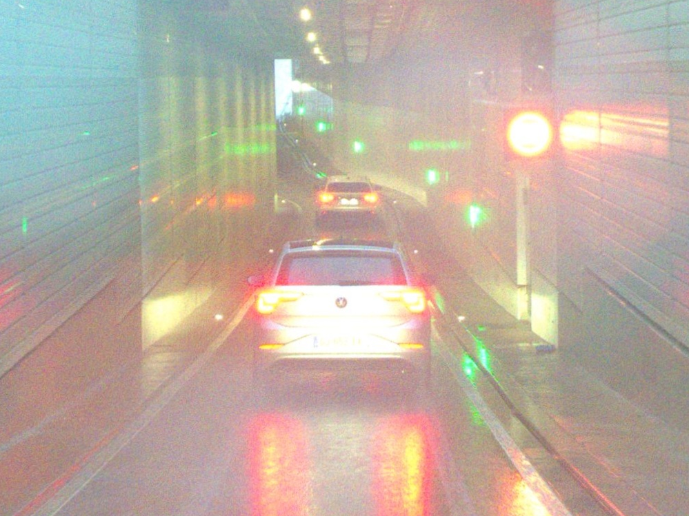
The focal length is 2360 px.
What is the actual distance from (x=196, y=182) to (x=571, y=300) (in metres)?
6.85

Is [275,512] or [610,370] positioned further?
[610,370]

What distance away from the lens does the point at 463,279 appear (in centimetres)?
2121

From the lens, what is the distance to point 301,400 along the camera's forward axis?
2129 centimetres

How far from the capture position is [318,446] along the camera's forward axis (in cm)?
2119

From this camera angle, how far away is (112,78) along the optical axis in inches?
893

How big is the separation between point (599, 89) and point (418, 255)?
13.8ft

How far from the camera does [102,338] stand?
841 inches

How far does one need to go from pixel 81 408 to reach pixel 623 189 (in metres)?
5.70

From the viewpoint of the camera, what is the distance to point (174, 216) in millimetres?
29494

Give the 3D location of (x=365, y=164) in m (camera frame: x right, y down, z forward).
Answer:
(0.19, -0.83, 21.20)

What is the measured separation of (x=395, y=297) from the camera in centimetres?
2135

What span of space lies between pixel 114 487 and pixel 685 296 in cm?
519

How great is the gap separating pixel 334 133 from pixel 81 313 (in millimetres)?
2969

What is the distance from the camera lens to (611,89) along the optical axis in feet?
77.3

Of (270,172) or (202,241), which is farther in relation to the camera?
(202,241)

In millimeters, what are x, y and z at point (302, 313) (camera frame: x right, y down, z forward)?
(-380, 501, 21272)

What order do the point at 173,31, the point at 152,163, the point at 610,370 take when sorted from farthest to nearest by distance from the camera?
the point at 173,31 → the point at 152,163 → the point at 610,370

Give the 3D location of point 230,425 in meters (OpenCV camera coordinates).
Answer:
(-1.02, 1.49, 21.13)

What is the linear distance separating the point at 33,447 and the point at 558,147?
39.1 ft

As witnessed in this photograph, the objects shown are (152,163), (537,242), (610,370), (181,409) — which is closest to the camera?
(181,409)

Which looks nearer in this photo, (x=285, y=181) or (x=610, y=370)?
(x=285, y=181)

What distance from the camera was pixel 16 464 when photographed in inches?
629
